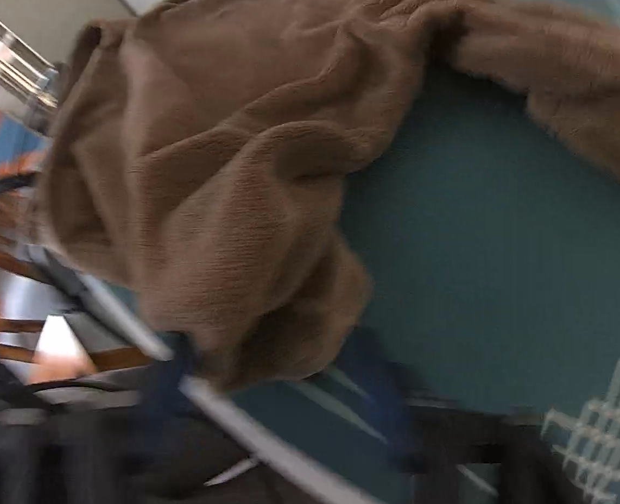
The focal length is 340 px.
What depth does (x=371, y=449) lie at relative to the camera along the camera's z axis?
0.138 m

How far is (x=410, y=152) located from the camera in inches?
7.22

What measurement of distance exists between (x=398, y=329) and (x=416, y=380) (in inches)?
1.03

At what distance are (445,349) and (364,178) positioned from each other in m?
0.102

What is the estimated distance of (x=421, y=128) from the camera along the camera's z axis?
18.6cm

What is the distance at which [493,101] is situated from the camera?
0.177 m

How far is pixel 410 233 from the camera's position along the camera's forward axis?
0.552 feet

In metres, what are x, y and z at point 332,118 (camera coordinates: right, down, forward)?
(0.013, -0.070, 0.167)

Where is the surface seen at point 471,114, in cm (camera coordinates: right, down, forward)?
(10.3, -8.3, 17.9)

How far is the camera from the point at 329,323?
0.122 metres

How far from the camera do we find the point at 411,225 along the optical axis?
0.556 ft

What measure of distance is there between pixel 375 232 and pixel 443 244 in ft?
0.119

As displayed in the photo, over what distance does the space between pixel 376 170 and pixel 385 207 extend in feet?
0.081

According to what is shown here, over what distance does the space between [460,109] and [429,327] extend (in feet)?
0.436

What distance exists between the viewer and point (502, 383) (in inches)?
5.11

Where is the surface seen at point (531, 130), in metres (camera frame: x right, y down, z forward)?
(0.138, -0.072, 0.163)

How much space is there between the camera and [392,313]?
6.19 inches
